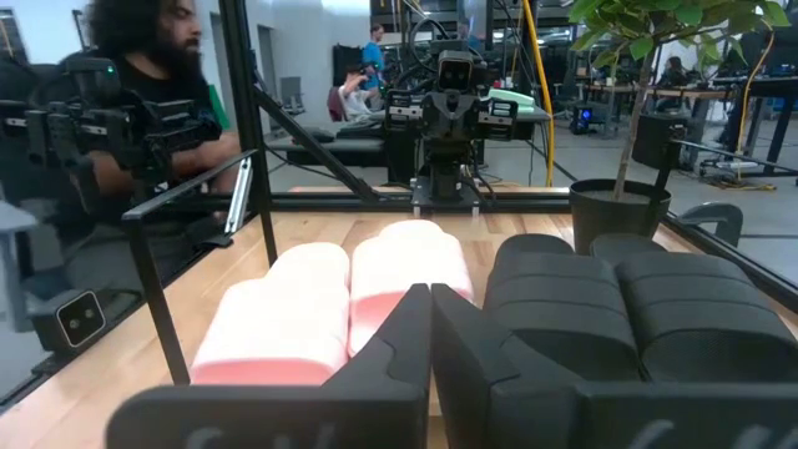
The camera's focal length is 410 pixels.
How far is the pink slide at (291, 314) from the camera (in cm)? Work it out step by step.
Real size ≈ 8.9 cm
Opposite edges: (216, 314), (348, 314)
Size in pixels = 348 - 216 = 132 px
Distance = focal length × real size / size in pixels = 410 × 8.9 / 132 = 27.6 cm
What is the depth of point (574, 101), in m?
4.764
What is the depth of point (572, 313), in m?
0.262
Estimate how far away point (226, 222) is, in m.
0.719
